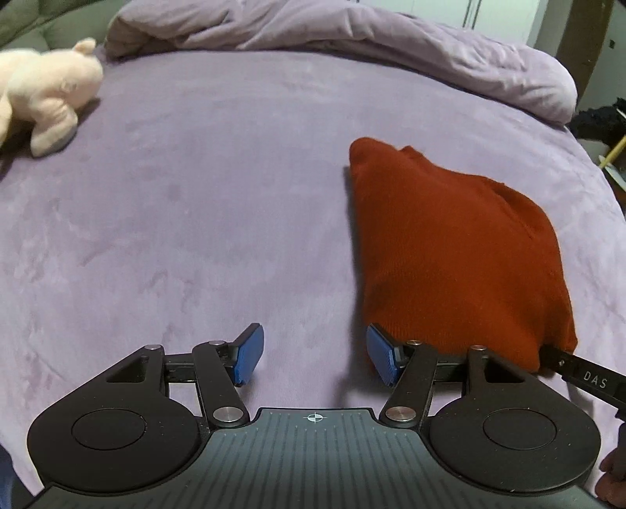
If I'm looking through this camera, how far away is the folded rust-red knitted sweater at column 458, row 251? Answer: Approximately 0.195m.
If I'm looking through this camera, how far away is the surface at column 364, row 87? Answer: Approximately 0.525m.
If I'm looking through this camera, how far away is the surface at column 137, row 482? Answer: Approximately 0.035m.
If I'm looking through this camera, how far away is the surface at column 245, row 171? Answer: Approximately 0.334m.
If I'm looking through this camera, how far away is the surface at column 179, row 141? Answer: Approximately 0.371m.
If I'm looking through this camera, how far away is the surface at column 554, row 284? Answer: Approximately 0.186m.
